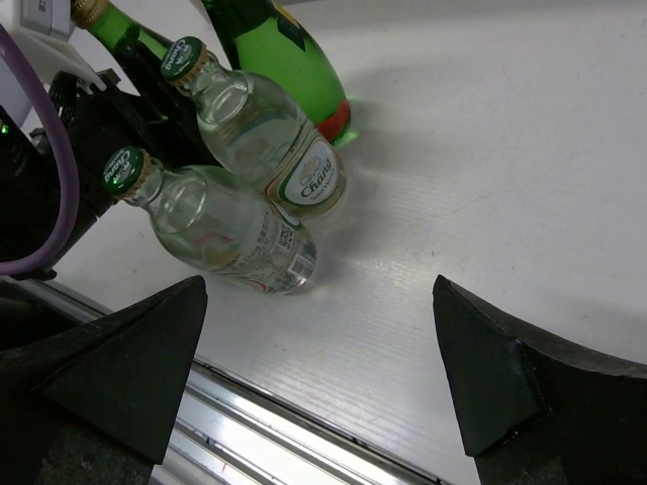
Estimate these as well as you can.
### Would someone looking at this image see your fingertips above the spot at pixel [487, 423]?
Yes.

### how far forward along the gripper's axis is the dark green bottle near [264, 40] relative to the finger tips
0.181 m.

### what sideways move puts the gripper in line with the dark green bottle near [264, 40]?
Left: 0.040 m.

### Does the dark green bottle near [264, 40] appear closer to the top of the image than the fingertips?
Yes.

